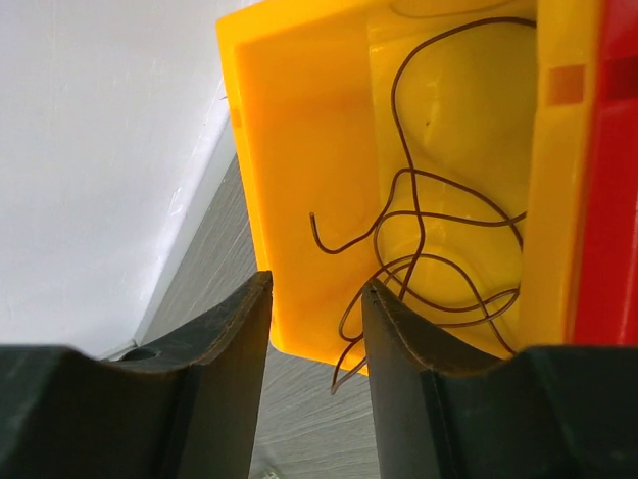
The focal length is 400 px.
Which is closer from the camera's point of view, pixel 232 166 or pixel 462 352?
pixel 462 352

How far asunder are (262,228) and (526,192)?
107 millimetres

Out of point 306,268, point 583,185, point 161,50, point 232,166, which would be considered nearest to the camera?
point 583,185

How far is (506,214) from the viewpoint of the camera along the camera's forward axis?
0.166 meters

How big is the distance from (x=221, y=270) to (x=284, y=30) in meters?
0.283

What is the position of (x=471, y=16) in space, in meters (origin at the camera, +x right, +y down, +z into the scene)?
(0.058, -0.084, 0.149)

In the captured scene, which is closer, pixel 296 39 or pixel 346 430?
pixel 296 39

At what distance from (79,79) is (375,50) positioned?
0.160m

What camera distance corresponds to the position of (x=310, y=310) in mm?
190

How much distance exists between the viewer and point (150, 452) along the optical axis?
0.184 ft

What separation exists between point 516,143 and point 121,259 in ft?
1.377

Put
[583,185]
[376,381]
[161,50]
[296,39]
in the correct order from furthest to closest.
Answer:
[161,50]
[296,39]
[376,381]
[583,185]

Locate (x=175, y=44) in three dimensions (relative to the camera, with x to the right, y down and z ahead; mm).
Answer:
(-84, -114, 231)

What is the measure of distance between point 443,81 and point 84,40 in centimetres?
17.7

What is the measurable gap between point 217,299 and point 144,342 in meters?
0.344

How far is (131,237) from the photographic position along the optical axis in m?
0.409

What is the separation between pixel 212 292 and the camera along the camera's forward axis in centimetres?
40.8

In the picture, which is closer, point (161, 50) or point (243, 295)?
point (243, 295)

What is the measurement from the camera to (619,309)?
83 millimetres

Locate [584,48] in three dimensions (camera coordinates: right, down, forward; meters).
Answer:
(0.048, -0.035, 0.071)

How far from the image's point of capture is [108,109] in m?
0.248

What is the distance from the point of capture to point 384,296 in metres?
0.121

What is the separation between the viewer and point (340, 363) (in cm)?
20.6
